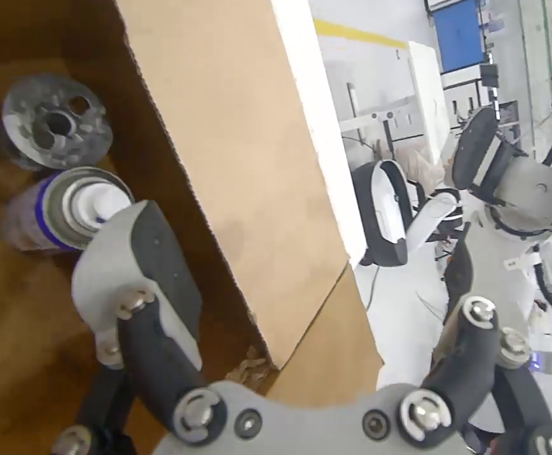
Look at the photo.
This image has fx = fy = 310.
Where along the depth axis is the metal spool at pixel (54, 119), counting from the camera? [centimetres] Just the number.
19.0
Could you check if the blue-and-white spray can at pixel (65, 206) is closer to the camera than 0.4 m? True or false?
true
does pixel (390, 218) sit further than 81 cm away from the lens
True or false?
true
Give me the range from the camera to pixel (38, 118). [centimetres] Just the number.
18.3
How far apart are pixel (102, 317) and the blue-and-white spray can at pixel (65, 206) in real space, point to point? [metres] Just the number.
0.091
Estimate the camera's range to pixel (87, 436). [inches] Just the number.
2.7
